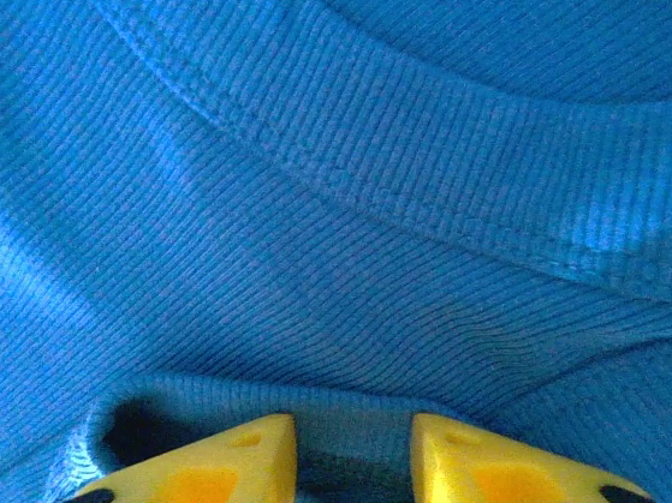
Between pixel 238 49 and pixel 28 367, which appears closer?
pixel 238 49

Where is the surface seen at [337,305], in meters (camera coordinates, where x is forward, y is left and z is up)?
(0.089, 0.000, -0.010)

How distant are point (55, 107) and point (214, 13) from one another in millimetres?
37

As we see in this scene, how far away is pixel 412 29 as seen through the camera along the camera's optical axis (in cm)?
8.1

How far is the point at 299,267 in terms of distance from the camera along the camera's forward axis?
0.088 metres

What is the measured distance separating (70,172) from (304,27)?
0.054 metres

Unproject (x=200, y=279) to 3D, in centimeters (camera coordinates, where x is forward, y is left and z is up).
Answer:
(9.3, 2.7, -0.5)

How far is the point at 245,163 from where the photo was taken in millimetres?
85

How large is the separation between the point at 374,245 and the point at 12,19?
7.8cm

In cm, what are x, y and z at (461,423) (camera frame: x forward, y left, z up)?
(8.2, -2.2, -3.0)

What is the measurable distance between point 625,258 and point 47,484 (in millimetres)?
133

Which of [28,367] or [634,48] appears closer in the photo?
[634,48]

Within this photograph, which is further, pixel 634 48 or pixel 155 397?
pixel 155 397

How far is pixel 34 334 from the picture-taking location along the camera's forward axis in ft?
0.346

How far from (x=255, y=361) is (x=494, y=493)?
5.0 centimetres

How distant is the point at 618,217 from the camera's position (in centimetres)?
7.3

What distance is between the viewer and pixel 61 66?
0.090 m

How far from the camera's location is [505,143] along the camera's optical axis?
0.079 m

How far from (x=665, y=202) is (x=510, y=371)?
0.038 metres

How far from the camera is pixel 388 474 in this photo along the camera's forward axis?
0.096 m

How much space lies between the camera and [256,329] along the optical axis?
3.66 inches
